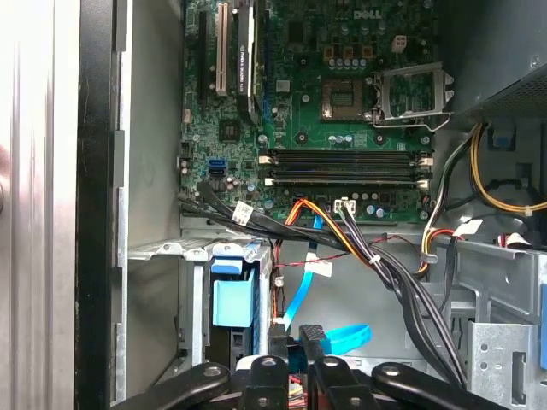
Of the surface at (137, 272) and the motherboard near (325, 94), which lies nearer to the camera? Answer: The surface at (137, 272).
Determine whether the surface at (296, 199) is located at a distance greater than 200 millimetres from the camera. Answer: Yep.
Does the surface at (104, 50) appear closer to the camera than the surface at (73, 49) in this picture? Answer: Yep.
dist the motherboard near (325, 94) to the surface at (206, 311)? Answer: About 233 millimetres.
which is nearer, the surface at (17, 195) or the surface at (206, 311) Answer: The surface at (206, 311).
